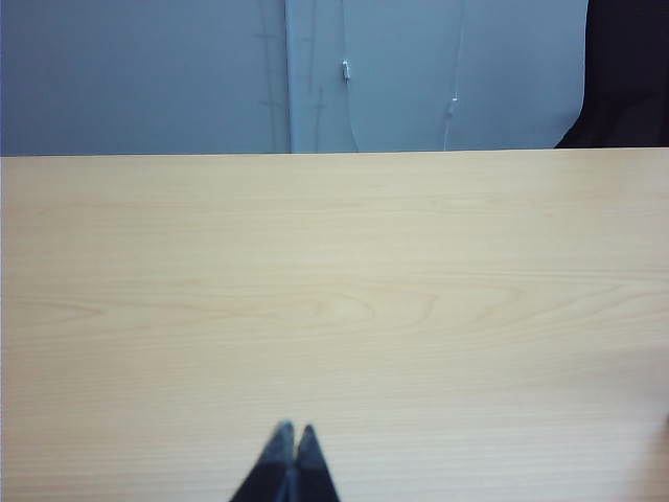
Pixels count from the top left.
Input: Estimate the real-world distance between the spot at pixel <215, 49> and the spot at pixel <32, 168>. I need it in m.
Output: A string stretched from the spot at pixel <215, 49> to the spot at pixel <32, 168> would measure 1.34 meters.
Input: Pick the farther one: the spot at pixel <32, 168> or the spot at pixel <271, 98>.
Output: Ranking the spot at pixel <32, 168> and the spot at pixel <271, 98> by depth, the farther comes out as the spot at pixel <271, 98>.
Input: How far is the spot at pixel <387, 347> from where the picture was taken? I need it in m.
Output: The distance between the lens and the spot at pixel <387, 347> is 0.35 meters.
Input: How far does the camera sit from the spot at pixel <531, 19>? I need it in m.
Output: The image puts the spot at pixel <531, 19> at a depth of 1.84 meters.
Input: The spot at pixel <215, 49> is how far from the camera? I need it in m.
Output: The z-distance from the camera to the spot at pixel <215, 49> is 1.83 meters.
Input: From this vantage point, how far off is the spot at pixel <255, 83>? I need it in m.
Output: The spot at pixel <255, 83> sits 1.91 meters from the camera.
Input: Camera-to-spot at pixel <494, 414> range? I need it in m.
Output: In camera coordinates, the spot at pixel <494, 414> has a depth of 0.29 meters.
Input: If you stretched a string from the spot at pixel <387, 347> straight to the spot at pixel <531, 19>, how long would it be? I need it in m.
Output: The spot at pixel <531, 19> lies at a distance from the spot at pixel <387, 347> of about 1.90 meters.
